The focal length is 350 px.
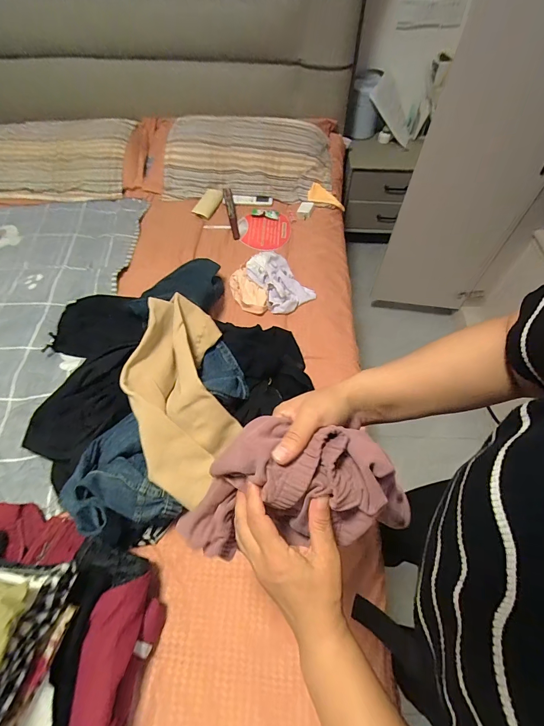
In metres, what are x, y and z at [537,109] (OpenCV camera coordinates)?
(0.686, -0.654, 0.891)

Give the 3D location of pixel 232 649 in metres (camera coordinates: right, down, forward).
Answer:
(-0.073, 0.532, 0.640)

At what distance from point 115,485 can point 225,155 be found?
1.403 meters

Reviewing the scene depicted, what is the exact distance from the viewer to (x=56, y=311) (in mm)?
1064

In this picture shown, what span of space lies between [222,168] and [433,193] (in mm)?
854

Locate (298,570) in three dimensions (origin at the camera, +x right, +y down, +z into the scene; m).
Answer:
(0.023, 0.180, 0.300)

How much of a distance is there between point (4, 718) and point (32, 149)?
191.1cm

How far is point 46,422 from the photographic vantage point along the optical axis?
795mm

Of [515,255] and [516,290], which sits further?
[516,290]

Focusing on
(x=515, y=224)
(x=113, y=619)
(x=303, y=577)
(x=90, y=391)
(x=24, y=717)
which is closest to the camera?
(x=303, y=577)

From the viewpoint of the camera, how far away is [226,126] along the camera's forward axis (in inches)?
60.51

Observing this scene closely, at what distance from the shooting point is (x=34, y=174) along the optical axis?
148.1cm

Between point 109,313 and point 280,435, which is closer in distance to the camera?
point 280,435

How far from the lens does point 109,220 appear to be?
1.419 meters

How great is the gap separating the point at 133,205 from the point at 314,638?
5.121 ft

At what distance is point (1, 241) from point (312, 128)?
1.339 meters

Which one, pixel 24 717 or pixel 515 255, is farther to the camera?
pixel 515 255

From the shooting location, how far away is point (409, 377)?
36.4 centimetres

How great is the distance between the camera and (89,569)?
2.021 ft

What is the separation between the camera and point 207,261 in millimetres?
1096

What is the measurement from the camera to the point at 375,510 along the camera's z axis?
0.317m

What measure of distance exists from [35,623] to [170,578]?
253 mm

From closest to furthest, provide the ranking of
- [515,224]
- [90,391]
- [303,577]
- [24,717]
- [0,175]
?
[303,577] → [24,717] → [90,391] → [515,224] → [0,175]
